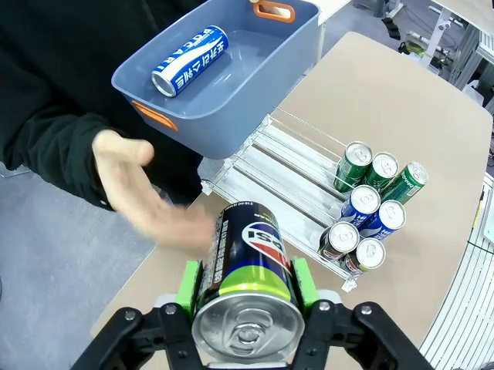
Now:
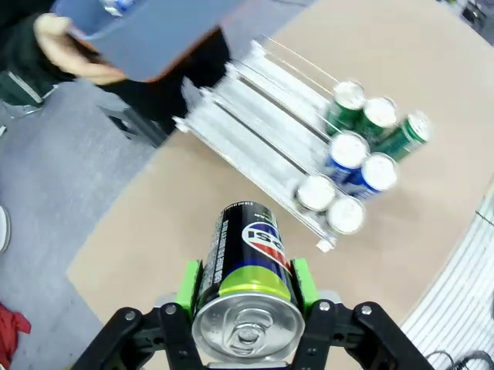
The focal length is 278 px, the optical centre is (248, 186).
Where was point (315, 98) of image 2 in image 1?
[322, 160]
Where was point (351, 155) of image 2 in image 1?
[368, 203]
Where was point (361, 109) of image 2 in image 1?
[369, 165]
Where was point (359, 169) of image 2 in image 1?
[374, 214]
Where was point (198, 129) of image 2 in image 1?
[221, 189]
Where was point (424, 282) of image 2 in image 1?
[435, 306]
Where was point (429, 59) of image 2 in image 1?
[414, 114]
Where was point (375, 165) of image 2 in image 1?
[387, 209]
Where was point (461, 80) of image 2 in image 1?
[443, 128]
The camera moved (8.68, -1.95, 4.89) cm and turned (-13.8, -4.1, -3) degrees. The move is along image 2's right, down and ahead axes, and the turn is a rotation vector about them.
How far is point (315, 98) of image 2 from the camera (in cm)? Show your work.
In image 1: (322, 160)
Lens distortion: too large to triangulate
Depth by eye ≈ 52.1 cm
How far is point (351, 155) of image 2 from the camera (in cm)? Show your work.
In image 1: (368, 203)
Lens distortion: too large to triangulate
Depth by eye ≈ 35.7 cm
